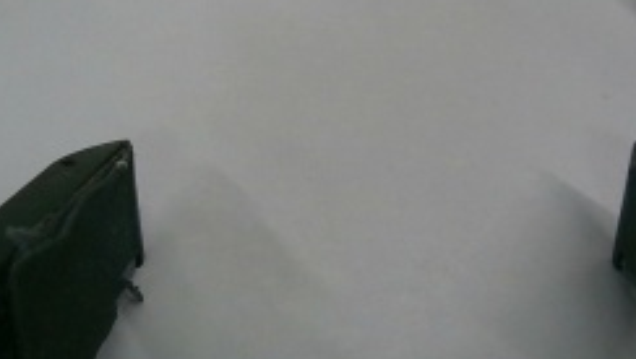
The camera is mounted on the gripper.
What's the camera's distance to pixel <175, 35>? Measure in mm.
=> 125 mm
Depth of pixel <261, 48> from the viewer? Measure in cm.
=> 12.3 cm
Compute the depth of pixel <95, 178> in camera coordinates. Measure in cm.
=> 7.6 cm
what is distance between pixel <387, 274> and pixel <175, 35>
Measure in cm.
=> 7.0 cm
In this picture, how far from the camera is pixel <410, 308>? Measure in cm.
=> 9.9 cm
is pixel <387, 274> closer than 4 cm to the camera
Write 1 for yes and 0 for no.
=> 0
